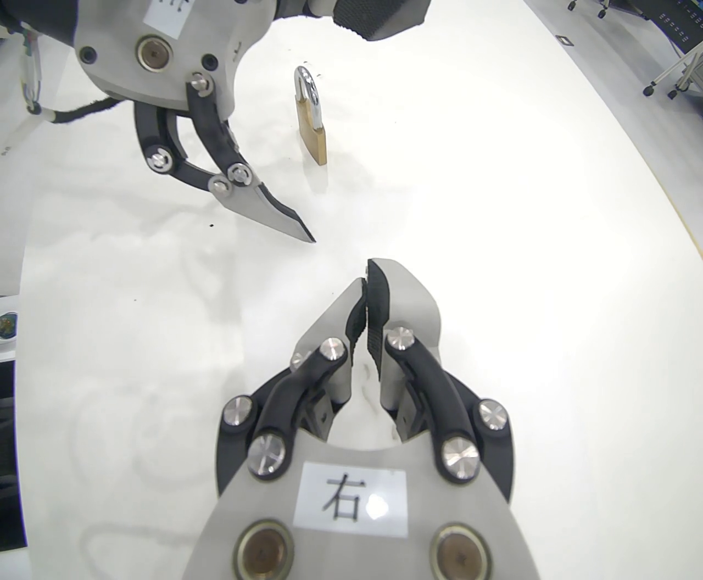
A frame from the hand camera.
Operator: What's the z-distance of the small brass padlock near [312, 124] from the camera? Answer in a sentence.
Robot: The small brass padlock near [312, 124] has a depth from the camera of 19.1cm.
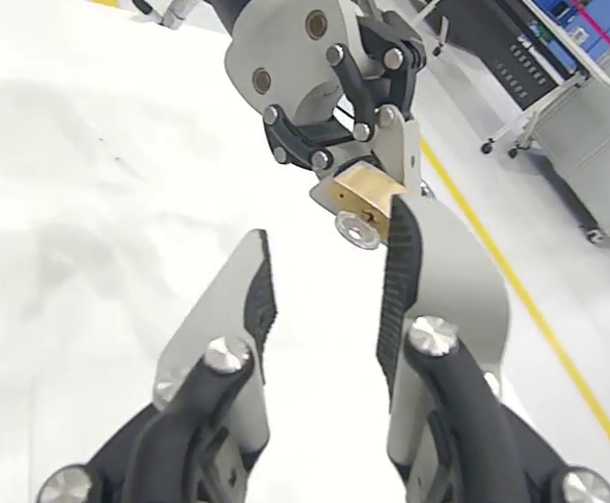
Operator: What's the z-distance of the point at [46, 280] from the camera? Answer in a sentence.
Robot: The point at [46, 280] has a depth from the camera of 32.1cm.
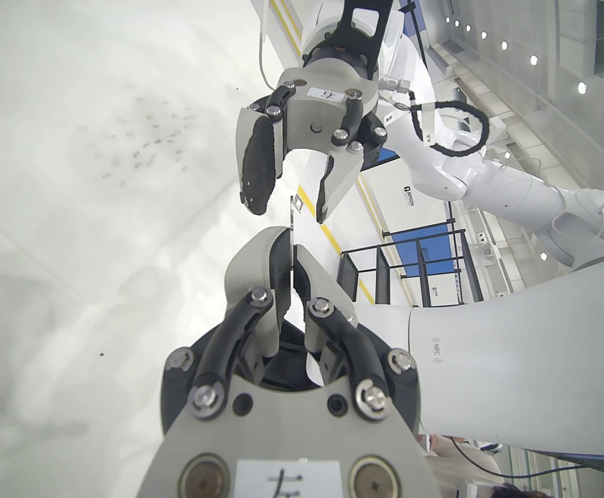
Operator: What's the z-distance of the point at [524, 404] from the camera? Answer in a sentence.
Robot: The point at [524, 404] has a depth from the camera of 26.3cm.
